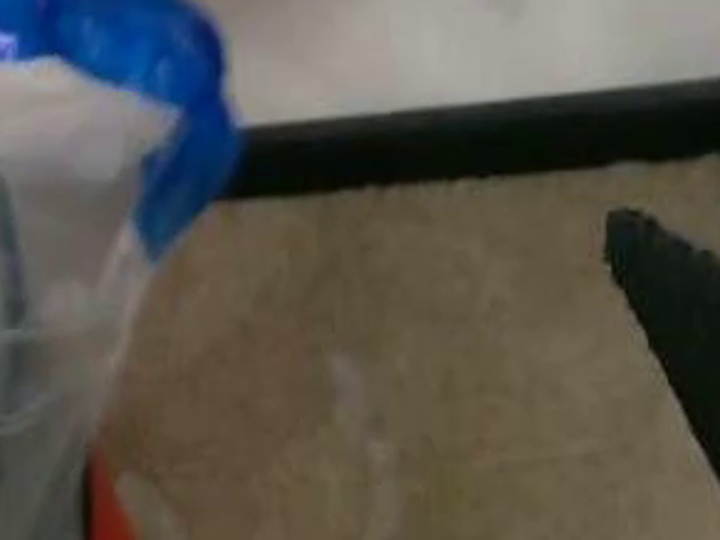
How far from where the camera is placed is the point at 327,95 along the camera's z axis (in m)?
0.54

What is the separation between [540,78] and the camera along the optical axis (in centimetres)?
52.8

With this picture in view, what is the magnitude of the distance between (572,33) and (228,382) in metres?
0.27

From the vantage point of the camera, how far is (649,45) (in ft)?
1.66

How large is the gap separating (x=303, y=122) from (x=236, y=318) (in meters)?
0.11

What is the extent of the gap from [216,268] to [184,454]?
0.11 meters

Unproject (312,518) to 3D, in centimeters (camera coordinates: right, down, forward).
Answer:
(-3.0, 11.1, 49.1)

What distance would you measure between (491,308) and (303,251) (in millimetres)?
128

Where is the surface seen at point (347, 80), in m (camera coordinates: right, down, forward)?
(-0.009, -0.092, 0.530)

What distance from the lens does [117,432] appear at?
1.724ft

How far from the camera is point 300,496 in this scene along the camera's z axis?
498 mm

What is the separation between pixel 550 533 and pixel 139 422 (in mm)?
255

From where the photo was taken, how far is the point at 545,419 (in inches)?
19.96

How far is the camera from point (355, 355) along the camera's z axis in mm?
536

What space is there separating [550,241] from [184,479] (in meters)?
0.26

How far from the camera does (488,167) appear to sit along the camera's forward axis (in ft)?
1.87

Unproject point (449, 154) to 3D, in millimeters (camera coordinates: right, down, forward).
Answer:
(57, -58, 564)

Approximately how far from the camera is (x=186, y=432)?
1.716 feet
